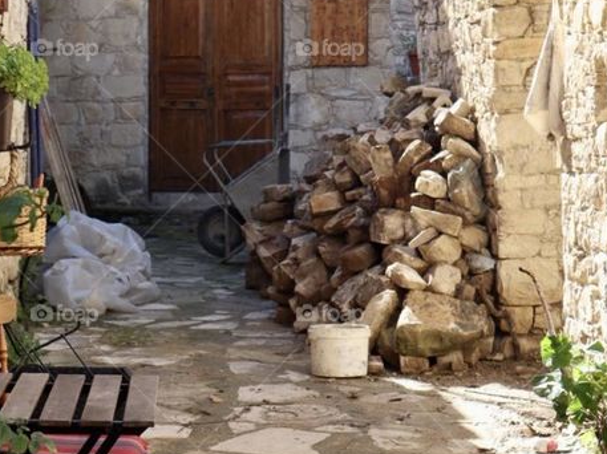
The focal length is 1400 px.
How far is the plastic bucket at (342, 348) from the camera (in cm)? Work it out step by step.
Opposite edges: (309, 351), (369, 351)
True size ≈ 32.8 cm
Apparent size = 369 − 309 = 60 px
Depth = focal length × true size / apparent size = 1400 × 32.8 / 60 = 765.3 cm
